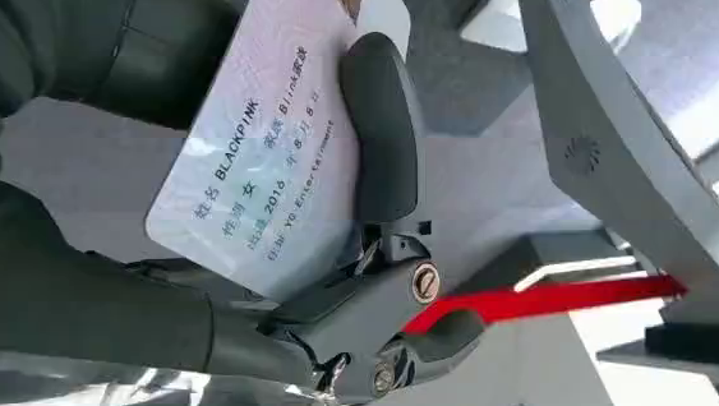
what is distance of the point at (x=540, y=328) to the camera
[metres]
3.11 meters

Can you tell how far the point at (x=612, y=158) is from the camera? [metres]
1.14 meters

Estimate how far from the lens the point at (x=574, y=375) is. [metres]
2.91 meters

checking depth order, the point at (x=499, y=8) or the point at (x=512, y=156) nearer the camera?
the point at (x=499, y=8)

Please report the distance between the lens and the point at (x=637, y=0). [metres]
1.59 meters

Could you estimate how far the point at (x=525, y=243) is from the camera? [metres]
3.19 meters

